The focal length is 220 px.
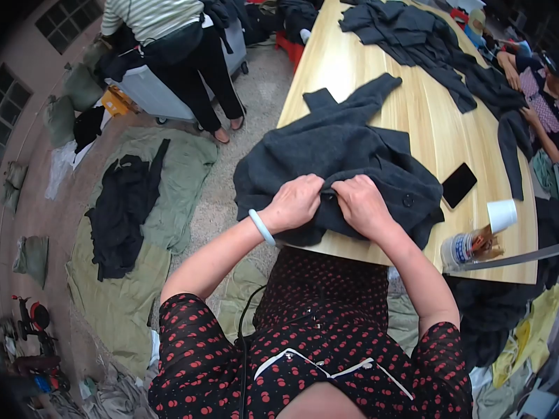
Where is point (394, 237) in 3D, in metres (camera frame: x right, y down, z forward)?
(0.174, 0.042, 0.294)

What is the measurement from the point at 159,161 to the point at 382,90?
152.7 centimetres

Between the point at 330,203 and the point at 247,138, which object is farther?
the point at 247,138

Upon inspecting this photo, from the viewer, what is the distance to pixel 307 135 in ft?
1.379

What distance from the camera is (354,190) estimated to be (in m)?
0.319

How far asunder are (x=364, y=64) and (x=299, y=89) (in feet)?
0.894

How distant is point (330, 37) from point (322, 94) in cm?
38.1

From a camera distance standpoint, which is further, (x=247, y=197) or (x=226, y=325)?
(x=226, y=325)

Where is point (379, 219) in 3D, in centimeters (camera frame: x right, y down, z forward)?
(15.1, 1.5, 30.4)

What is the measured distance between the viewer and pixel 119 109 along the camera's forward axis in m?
1.729

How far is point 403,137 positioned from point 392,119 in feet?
0.321

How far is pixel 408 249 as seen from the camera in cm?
28.7

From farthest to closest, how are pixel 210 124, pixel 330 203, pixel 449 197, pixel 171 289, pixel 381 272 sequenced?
pixel 210 124 > pixel 381 272 > pixel 449 197 > pixel 330 203 > pixel 171 289

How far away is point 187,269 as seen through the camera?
284mm

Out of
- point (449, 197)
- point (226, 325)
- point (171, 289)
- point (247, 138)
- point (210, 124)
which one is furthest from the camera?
point (247, 138)

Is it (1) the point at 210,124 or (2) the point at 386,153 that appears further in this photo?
(1) the point at 210,124

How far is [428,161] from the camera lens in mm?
467

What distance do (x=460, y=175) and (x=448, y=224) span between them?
5.85 inches

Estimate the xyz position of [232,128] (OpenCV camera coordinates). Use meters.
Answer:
(-0.327, -0.564, 1.408)

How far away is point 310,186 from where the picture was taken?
1.114 ft

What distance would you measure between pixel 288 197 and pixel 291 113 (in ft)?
1.116

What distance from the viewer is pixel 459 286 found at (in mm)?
793

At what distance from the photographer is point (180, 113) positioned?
1.249 meters
